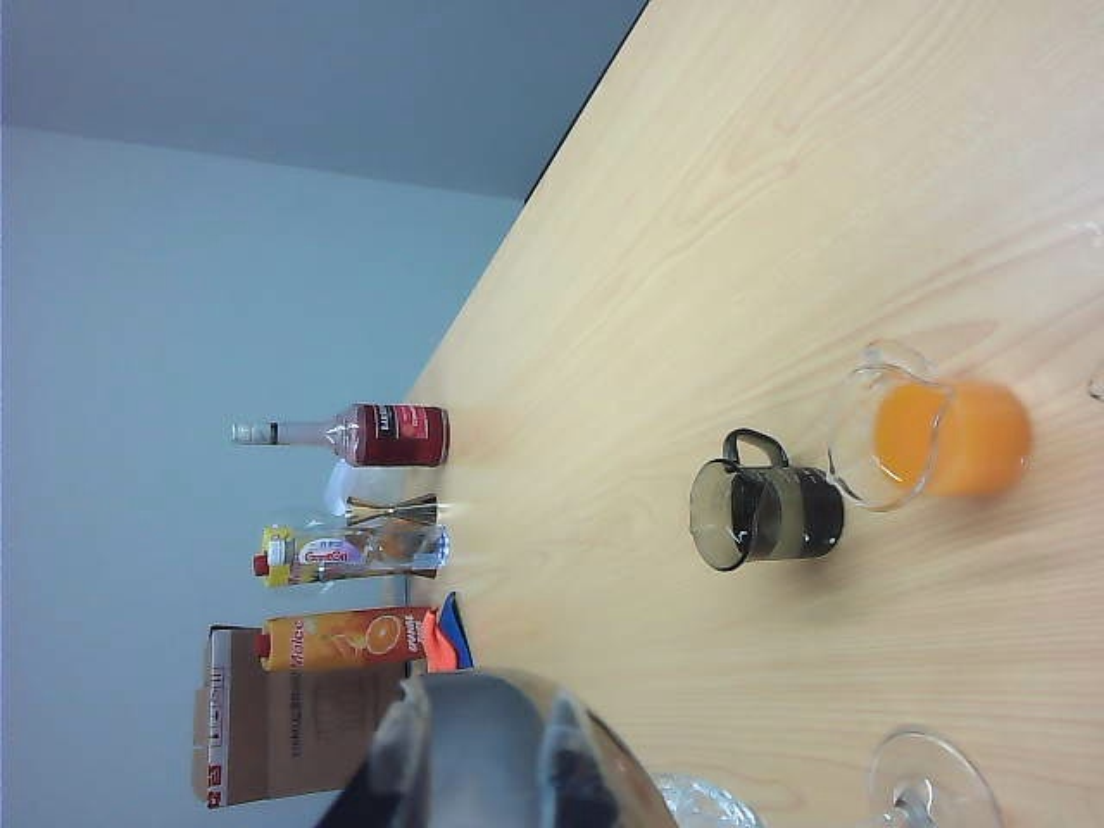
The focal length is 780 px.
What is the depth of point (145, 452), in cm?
214.2
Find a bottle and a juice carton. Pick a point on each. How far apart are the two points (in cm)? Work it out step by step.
Bottle: at (371, 435), depth ≈ 110.4 cm
Juice carton: at (338, 640), depth ≈ 115.0 cm
Gap across the image ≈ 30.7 cm
Depth gap = 115.0 − 110.4 = 4.6 cm
Distance = √(gap across the image² + depth gap²) = √(30.7² + 4.6²) = 31.0 cm
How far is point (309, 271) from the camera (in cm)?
252.2
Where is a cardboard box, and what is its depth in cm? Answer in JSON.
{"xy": [225, 740], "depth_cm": 117.3}
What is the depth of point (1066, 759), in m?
0.305
